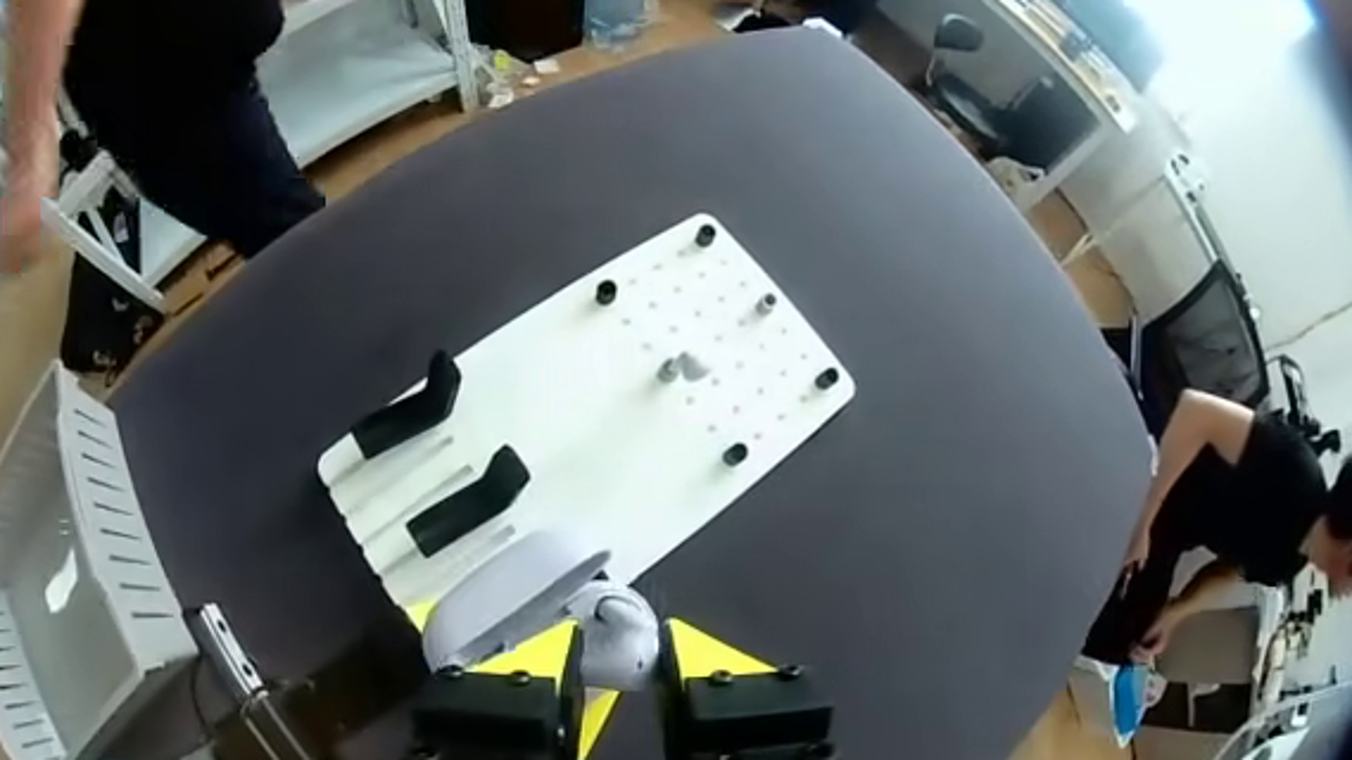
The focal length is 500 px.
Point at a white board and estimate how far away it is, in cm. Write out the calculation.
Location: (623, 450)
Edges: (505, 325), (666, 551)
Span in the image = √((666 - 505)² + (551 - 325)²) = 277 px
Physical span ≈ 15.9 cm
Depth = focal length · physical span / span in the image = 500 · 15.9 / 277 = 28.7 cm
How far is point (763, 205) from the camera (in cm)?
33.3
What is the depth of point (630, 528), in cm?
26.7
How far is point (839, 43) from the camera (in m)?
0.419
